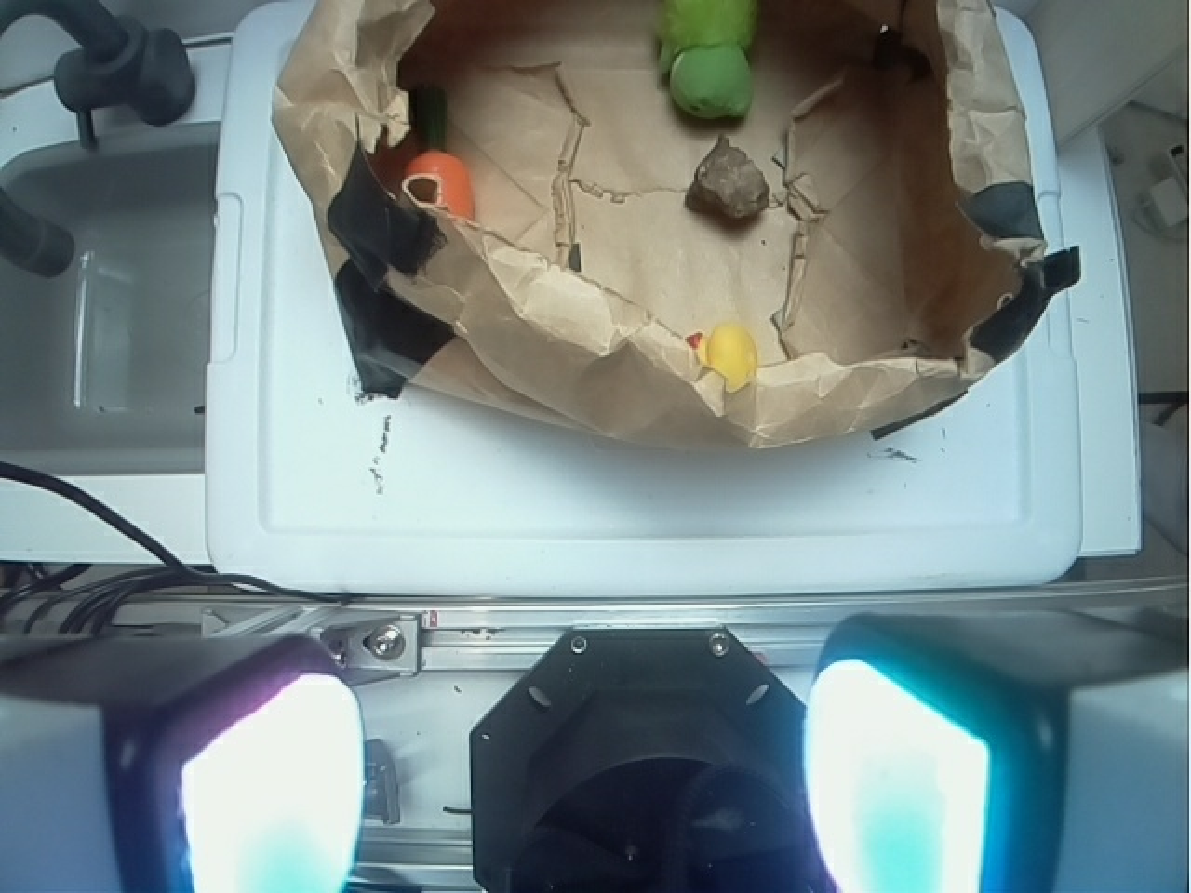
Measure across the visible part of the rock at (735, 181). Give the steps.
Actual size: about 2.7 cm
Edges: (713, 213), (751, 160)
Size in pixels = sqrt((751 - 713)^2 + (213 - 160)^2) = 65 px
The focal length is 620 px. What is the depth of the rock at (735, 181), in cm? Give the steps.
Depth = focal length * actual size / size in pixels = 620 * 2.7 / 65 = 25.8 cm
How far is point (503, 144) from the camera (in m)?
0.288
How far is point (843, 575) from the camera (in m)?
0.276
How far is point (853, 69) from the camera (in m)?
0.277
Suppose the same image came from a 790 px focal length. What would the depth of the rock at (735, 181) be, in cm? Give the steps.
Depth = focal length * actual size / size in pixels = 790 * 2.7 / 65 = 32.8 cm
